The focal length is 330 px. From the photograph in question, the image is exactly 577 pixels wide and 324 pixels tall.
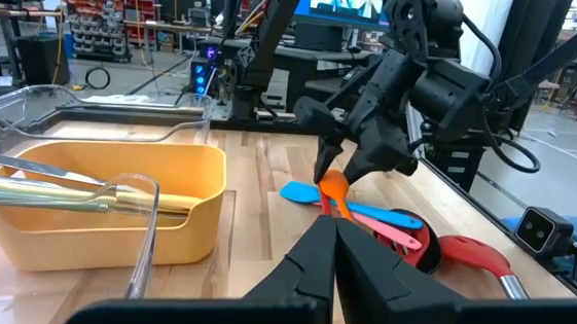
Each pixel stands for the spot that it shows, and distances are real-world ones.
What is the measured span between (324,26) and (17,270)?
42.54 inches

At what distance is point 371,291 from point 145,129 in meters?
0.68

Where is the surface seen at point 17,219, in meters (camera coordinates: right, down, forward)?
(-0.244, 0.052, 0.307)

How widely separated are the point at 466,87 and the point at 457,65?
0.03 metres

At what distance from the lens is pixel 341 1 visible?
1111 mm

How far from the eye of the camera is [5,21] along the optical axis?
327.6cm

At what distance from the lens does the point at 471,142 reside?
82.8 centimetres

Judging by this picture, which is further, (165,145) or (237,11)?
(237,11)

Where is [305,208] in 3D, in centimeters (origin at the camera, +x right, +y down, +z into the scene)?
(2.5, 6.5, 46.8)

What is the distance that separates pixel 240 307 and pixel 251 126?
701 millimetres

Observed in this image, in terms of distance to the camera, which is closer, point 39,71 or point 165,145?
point 165,145

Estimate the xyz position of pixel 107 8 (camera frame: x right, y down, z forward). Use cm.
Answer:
(-201.4, -170.6, 382.2)

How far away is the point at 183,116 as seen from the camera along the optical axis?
714 mm

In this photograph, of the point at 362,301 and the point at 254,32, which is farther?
the point at 254,32

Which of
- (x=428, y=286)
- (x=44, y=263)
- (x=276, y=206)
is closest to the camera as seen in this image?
(x=428, y=286)

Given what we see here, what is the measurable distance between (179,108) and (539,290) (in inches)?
27.01

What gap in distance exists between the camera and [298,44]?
1151 mm

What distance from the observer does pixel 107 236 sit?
0.30m

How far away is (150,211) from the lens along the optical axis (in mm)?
316

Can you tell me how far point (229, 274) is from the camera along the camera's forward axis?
0.34 metres

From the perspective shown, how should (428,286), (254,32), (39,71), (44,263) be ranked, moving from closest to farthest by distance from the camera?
(428,286)
(44,263)
(254,32)
(39,71)

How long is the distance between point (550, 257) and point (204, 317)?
0.50 meters

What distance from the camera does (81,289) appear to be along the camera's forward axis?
29.9 centimetres
